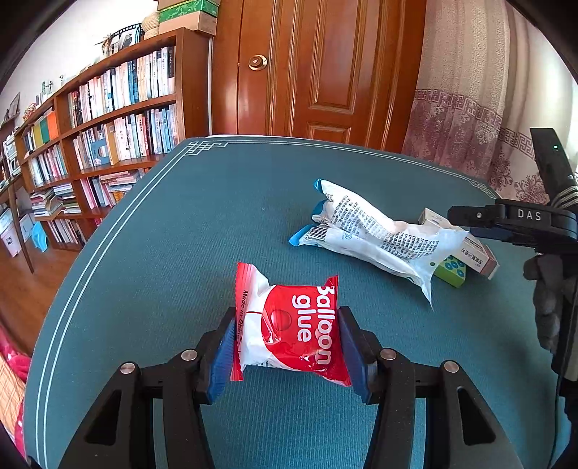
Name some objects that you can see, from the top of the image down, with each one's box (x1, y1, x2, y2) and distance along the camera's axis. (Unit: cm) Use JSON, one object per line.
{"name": "white plastic snack package", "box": [289, 179, 468, 304], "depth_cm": 16.6}
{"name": "green box", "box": [434, 255, 466, 288], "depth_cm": 17.1}

